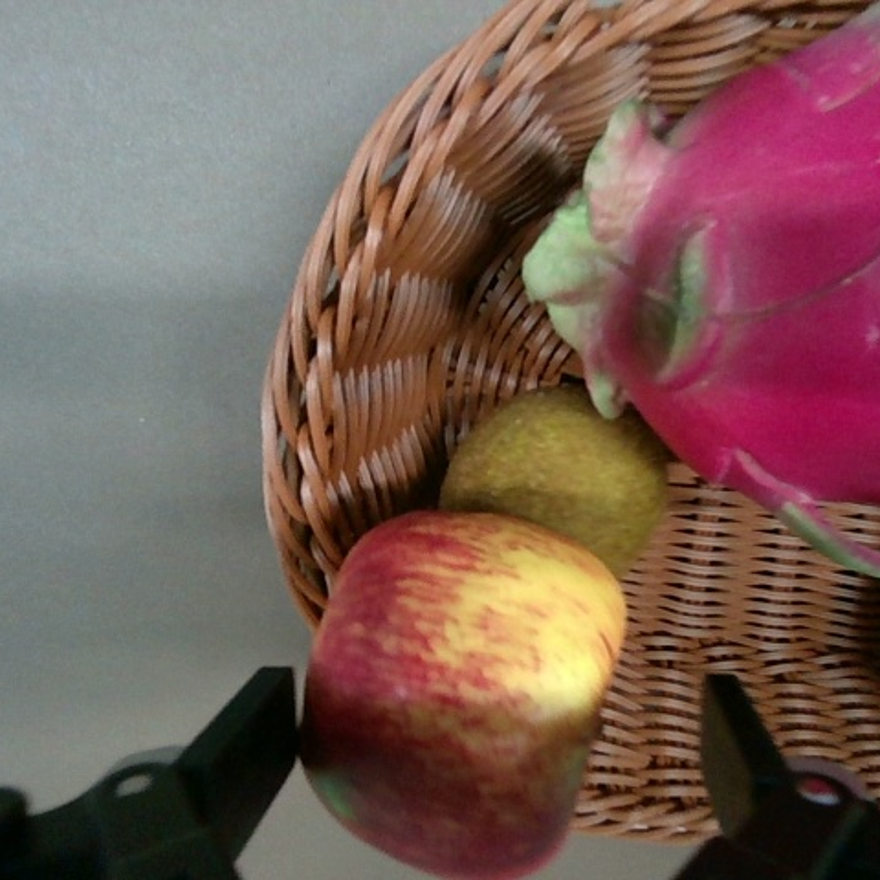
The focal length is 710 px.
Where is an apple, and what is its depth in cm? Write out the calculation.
Position in the image: (472, 631)
Edges: (311, 645), (597, 733)
Size in the image = √((597 − 311)² + (733 − 645)²) = 299 px
Actual size ≈ 5.8 cm
Depth = focal length × actual size / size in the image = 710 × 5.8 / 299 = 13.8 cm
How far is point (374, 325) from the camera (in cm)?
16.2
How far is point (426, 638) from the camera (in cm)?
12.5
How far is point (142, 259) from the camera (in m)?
0.209
